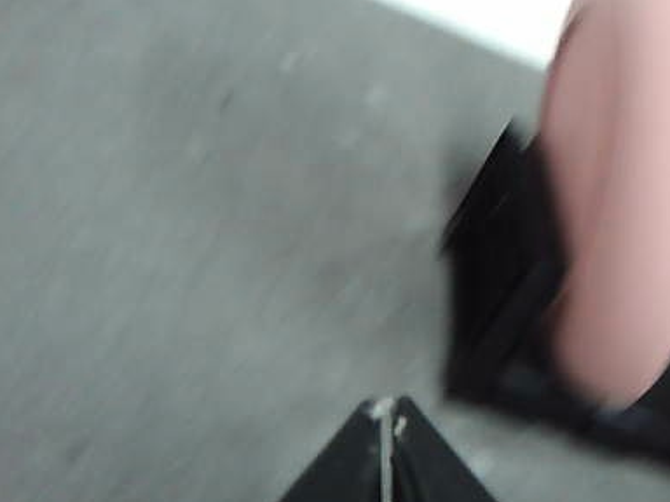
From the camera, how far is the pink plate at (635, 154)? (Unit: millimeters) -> The distance from the camera to the pink plate at (635, 154) is 258 millimeters.
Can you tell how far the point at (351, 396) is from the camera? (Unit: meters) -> The point at (351, 396) lies at roughly 0.325 meters from the camera.
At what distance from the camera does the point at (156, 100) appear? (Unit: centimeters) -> The point at (156, 100) appears at a camera distance of 44.5 centimeters.
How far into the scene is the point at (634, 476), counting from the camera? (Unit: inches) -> From where the picture was taken, the point at (634, 476) is about 13.9 inches away.
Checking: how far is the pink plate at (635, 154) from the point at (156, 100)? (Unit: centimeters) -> As the crow flies, the pink plate at (635, 154) to the point at (156, 100) is 27.8 centimeters.
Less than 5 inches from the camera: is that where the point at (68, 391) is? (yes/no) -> no
